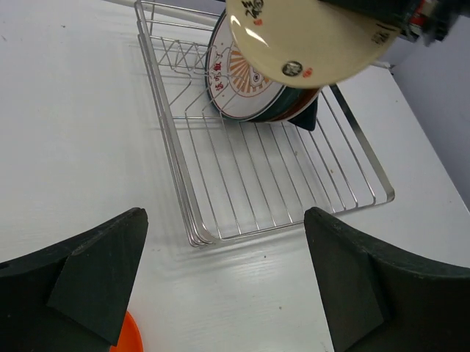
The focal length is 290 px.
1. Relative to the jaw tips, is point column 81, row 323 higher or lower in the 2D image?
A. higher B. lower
B. lower
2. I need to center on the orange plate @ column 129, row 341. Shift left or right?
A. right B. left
B. left
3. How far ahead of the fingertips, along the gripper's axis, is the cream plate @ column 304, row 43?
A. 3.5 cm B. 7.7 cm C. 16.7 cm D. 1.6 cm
C. 16.7 cm
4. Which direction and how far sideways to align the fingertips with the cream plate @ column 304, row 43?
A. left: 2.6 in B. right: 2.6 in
B. right: 2.6 in
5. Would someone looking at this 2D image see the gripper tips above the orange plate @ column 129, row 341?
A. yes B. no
A. yes
